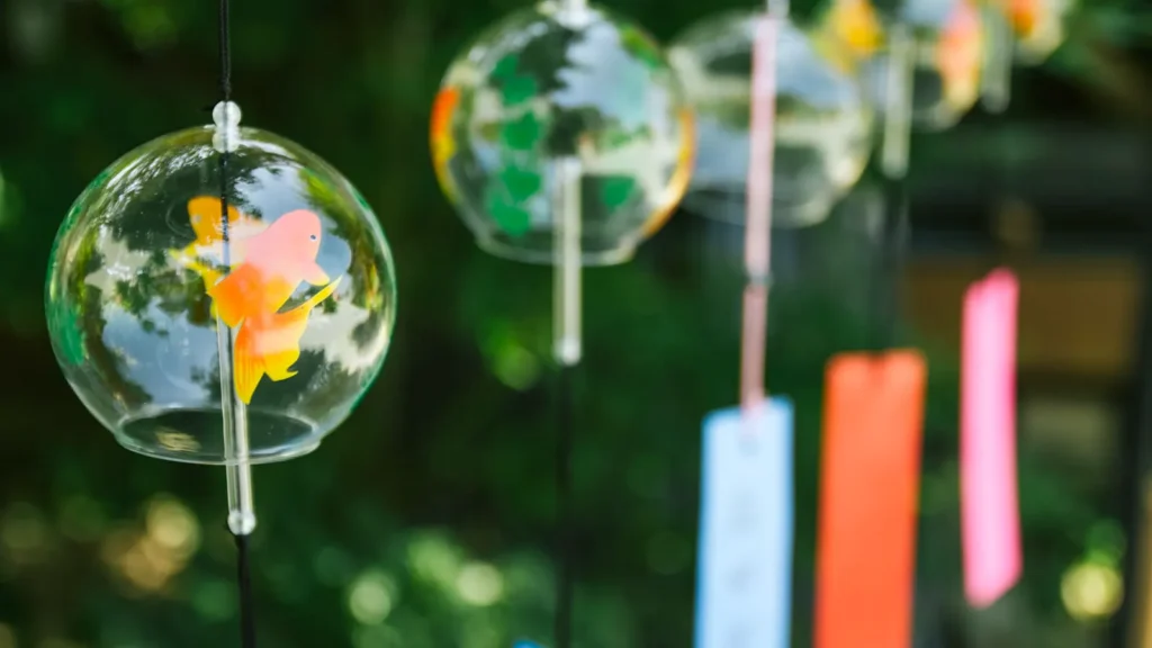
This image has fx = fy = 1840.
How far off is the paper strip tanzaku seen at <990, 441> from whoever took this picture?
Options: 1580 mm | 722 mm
722 mm
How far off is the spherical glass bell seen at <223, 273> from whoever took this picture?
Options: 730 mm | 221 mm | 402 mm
402 mm
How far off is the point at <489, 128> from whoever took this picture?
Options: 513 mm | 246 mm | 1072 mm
513 mm
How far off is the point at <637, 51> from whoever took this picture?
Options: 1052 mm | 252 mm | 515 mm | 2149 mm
515 mm
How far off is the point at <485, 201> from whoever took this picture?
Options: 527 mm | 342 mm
527 mm
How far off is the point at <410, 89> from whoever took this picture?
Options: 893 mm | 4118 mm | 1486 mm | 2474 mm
893 mm
